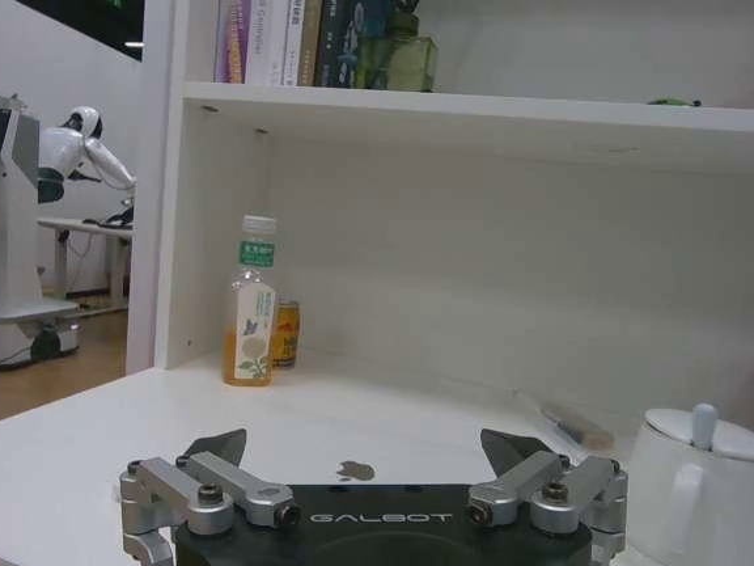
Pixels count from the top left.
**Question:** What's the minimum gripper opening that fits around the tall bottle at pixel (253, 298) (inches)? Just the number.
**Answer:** 2.3

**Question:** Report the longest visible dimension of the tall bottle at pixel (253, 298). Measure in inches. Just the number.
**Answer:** 8.0

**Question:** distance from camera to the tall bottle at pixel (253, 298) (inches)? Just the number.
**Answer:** 23.8

